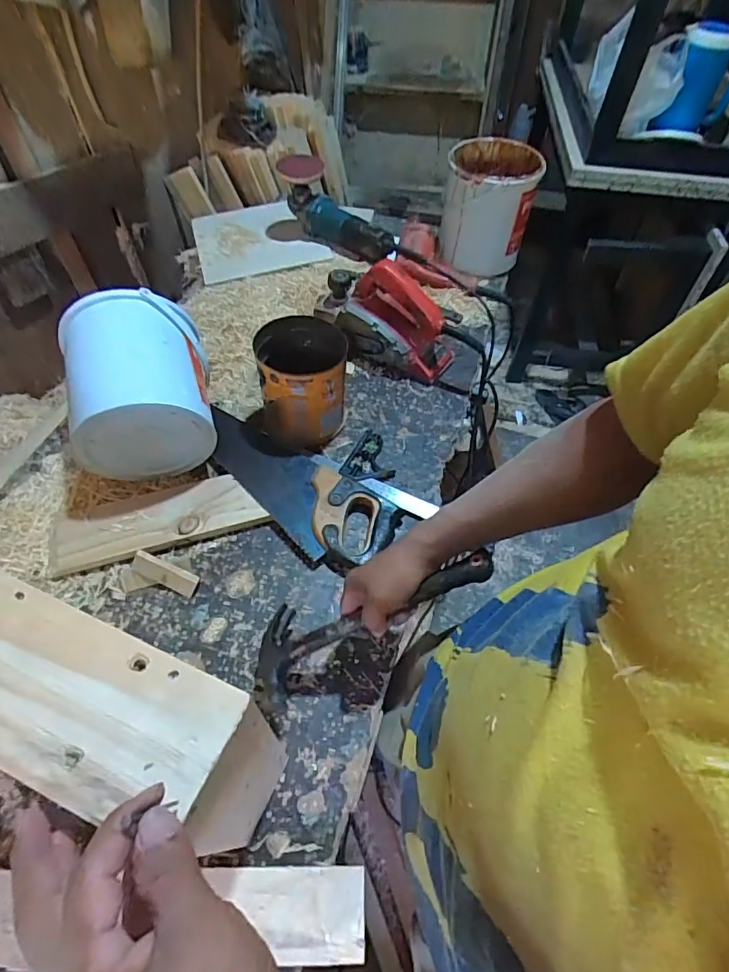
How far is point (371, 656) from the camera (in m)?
0.494
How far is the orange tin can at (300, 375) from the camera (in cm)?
74.3
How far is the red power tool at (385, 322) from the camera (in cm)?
82.9
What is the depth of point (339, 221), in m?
0.958
